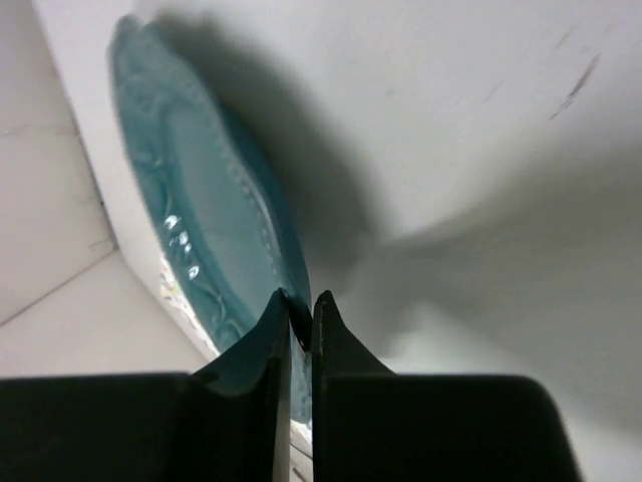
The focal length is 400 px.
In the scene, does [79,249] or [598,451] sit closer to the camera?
[598,451]

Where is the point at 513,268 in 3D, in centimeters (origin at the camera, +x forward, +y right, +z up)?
(11.5, 5.5, -0.7)

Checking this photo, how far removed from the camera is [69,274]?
917 mm

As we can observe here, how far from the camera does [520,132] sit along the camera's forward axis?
90 millimetres

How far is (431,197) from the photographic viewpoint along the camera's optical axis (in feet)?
0.395

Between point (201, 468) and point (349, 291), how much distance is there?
159 millimetres

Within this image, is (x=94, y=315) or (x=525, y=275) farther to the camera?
(x=94, y=315)

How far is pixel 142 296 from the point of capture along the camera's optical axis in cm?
100.0

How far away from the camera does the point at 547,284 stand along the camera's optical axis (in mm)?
110

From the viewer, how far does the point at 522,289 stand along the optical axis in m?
0.117

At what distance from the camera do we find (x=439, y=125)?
104 mm

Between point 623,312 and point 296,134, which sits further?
point 296,134

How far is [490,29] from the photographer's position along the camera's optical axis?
82 millimetres

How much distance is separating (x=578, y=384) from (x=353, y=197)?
3.77 inches

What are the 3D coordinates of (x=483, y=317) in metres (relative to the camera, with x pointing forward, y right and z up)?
(0.137, 0.056, -0.026)

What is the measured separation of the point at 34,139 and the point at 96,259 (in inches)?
21.83

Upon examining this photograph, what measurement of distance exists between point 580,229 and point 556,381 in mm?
63

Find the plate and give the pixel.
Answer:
[212, 231]
